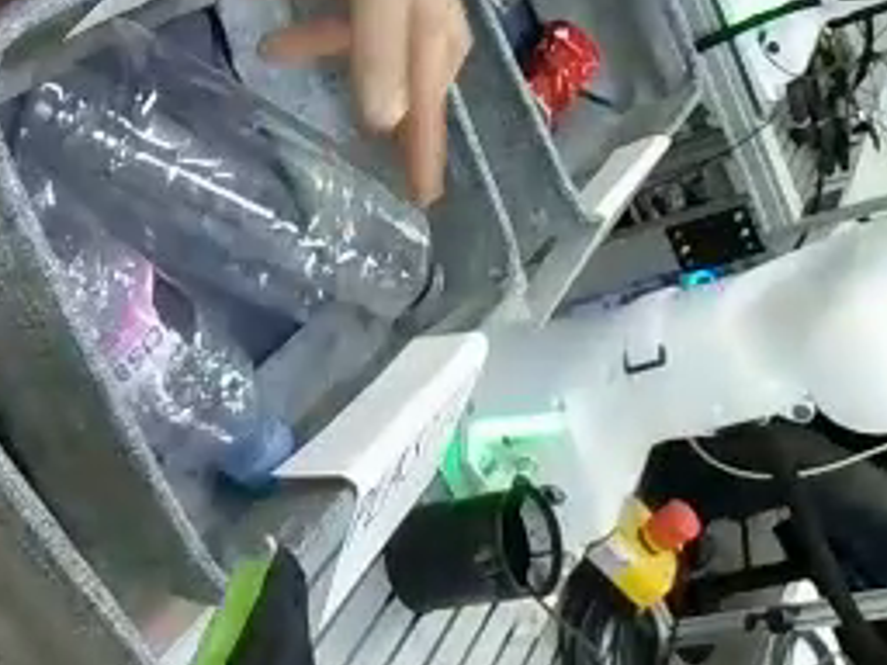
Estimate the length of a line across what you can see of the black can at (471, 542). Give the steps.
Physical span: about 7.1 cm
Endpoints: (466, 500), (479, 600)
Span in pixels = sqrt((479 - 466)^2 + (600 - 500)^2) = 101 px
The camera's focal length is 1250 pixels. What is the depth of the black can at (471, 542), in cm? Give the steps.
Depth = focal length * physical span / span in pixels = 1250 * 7.1 / 101 = 87.9 cm
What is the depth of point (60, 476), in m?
0.40
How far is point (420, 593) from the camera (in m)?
0.86
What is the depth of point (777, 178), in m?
1.89
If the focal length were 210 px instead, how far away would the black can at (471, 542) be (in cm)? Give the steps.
Depth = focal length * physical span / span in pixels = 210 * 7.1 / 101 = 14.8 cm
